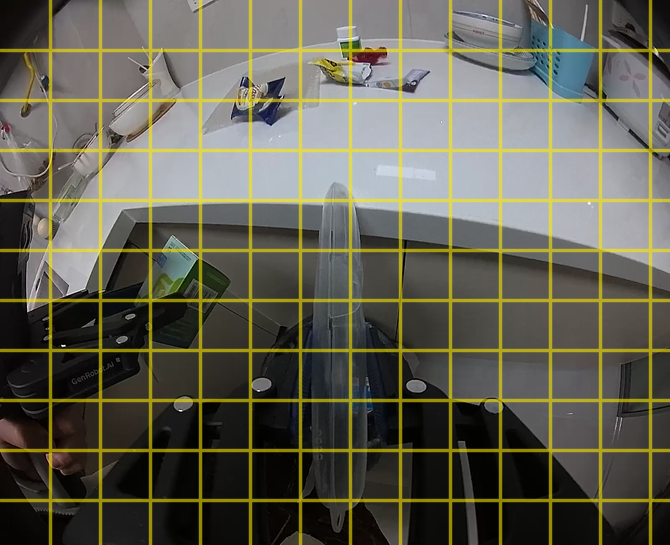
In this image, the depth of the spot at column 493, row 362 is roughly 79.7 cm.
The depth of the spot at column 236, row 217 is 24.1 cm.
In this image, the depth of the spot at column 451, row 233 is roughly 18.5 cm.
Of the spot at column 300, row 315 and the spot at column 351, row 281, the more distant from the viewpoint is the spot at column 300, row 315.
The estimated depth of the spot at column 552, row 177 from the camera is 17.0 cm.
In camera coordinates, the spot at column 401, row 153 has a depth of 20.8 cm.
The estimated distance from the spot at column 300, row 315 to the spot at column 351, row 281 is 57.3 cm.
